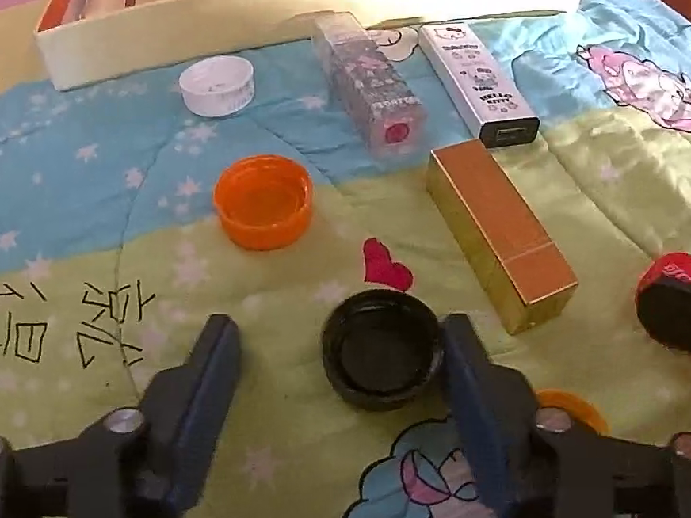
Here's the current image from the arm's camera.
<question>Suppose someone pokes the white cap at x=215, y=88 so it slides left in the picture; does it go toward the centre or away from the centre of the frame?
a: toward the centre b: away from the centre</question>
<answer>b</answer>
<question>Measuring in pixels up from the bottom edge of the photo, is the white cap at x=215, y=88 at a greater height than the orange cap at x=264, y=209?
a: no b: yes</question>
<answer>b</answer>
